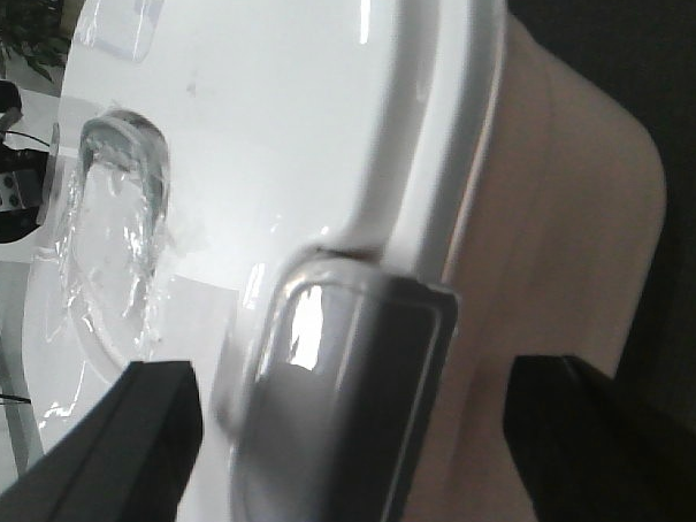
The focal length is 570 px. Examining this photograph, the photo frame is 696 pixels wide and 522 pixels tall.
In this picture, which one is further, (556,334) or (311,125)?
(556,334)

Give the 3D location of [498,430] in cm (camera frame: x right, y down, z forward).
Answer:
(3.1, 3.5, 12.1)

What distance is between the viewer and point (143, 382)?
93 millimetres

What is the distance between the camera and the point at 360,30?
0.092 meters

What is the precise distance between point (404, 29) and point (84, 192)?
16.3cm

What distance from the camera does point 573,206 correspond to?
120 mm

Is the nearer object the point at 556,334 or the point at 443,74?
the point at 443,74

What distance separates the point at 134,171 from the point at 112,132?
22 mm

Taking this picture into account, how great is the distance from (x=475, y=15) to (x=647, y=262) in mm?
102

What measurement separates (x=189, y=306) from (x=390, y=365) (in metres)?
0.070

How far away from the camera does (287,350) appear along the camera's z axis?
92 millimetres

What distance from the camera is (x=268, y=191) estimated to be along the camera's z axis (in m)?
0.113

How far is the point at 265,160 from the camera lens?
0.116 meters

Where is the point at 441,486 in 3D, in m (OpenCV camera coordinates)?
(0.019, 0.046, 0.117)

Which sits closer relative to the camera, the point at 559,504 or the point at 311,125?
the point at 559,504

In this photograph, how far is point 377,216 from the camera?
3.54 inches

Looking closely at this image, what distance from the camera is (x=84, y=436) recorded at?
0.080m

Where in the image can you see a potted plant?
[21,22]
